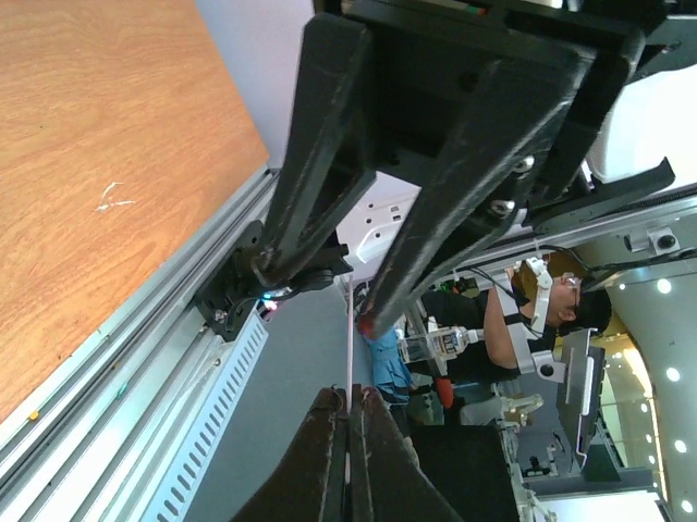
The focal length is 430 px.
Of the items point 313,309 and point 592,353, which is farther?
point 313,309

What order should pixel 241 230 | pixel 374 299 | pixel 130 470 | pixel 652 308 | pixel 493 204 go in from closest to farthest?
pixel 374 299, pixel 493 204, pixel 130 470, pixel 241 230, pixel 652 308

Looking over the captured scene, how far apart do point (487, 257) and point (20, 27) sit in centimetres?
72.1

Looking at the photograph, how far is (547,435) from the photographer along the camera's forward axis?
3455 millimetres

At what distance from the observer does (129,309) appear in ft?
1.211

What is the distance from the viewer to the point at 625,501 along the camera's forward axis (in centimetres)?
297.8

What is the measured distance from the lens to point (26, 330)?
0.284 m

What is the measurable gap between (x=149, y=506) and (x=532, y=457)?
389.0 centimetres

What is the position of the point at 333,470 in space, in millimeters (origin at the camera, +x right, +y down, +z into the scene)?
(-2, 33, 65)

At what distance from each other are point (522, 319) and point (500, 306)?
4.6 centimetres

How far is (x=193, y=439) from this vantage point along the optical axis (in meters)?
0.389

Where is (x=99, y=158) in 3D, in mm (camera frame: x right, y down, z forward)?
(-221, -90, 381)

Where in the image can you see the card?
(350, 370)

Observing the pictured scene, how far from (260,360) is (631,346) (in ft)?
14.351

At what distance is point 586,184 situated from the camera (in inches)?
16.90

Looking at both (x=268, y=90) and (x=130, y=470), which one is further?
(x=268, y=90)

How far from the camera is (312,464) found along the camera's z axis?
0.062m

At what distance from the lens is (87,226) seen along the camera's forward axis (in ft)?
1.150
